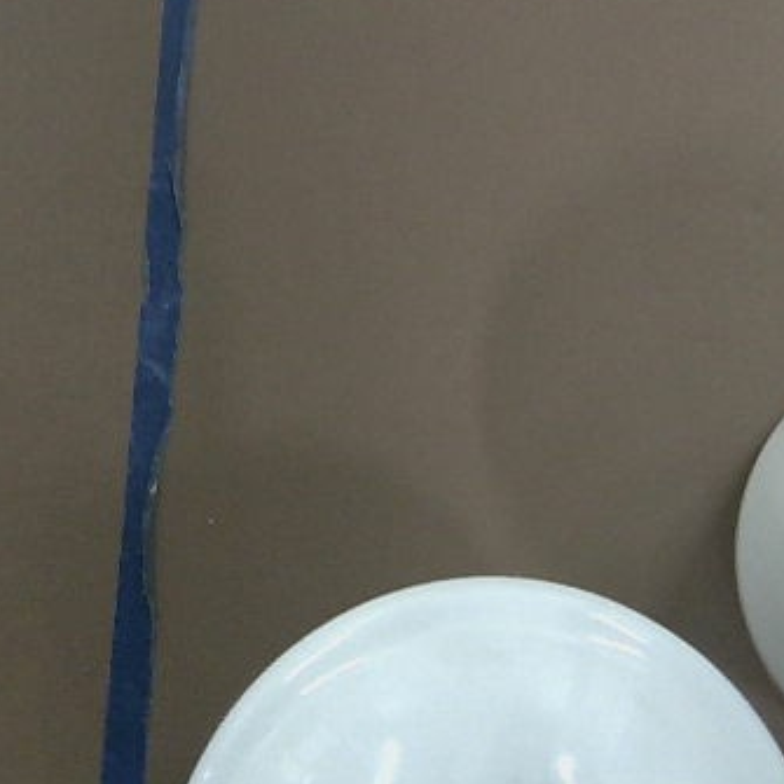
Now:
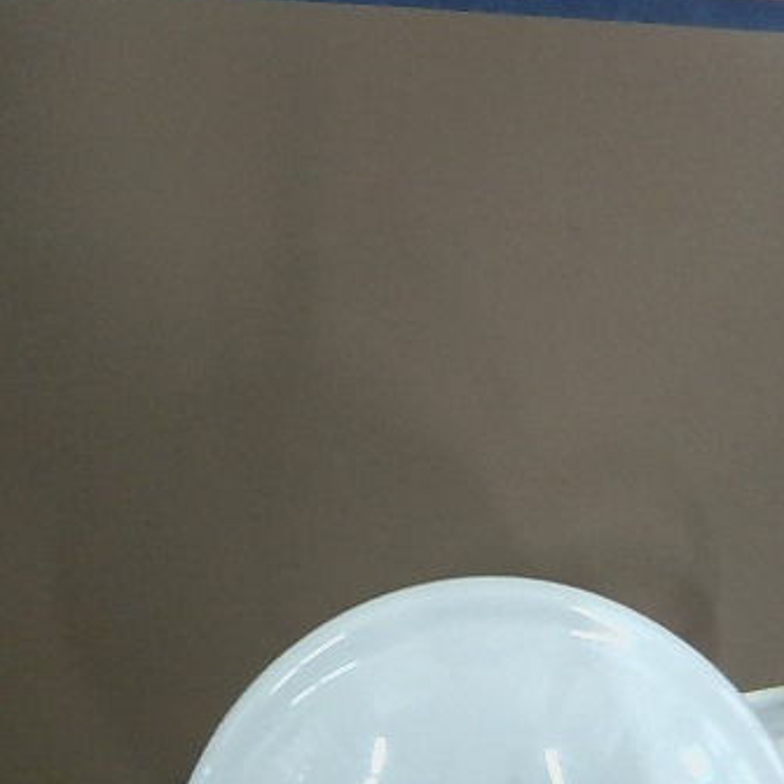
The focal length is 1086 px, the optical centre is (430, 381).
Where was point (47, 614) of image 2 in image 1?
[433, 399]
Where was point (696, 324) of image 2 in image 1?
out of view
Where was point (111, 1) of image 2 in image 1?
out of view
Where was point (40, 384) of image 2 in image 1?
[405, 139]
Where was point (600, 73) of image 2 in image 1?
out of view
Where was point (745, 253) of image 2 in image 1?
out of view
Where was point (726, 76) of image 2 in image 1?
out of view
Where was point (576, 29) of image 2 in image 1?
out of view
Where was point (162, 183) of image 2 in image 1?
out of view
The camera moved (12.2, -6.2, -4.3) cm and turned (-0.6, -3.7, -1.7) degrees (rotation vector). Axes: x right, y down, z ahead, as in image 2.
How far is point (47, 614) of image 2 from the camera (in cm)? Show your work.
Match in image 1: (433, 399)
Lens distortion: small
Corrected for the turn = (433, 399) rotated by (0.6, 3.7, 1.7) degrees = (503, 389)
Parallax in x = 503 - 47 = 456 px
Pixels from centre = 503 - 430 = 73 px
Depth = (focal length * move right - pixels from centre * move ahead) / parallax = (1086 * 12.2 - 73 * (-4.3)) / 456 = (13249.2 - (-313.9)) / 456 = 13563.1 / 456 = 29.7 cm
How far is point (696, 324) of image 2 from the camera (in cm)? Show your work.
Match in image 1: out of view, so can't triangulate
Depth ~ 30.1 cm
